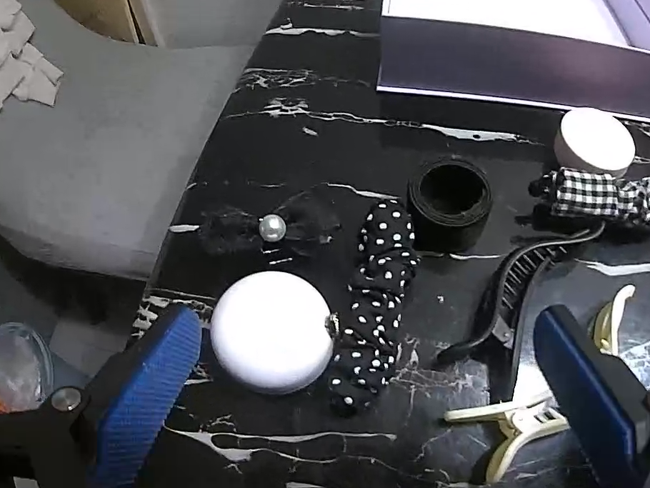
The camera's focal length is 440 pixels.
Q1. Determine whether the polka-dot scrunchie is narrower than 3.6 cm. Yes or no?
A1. Yes.

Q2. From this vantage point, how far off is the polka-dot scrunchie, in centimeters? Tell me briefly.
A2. 15.7 cm, roughly.

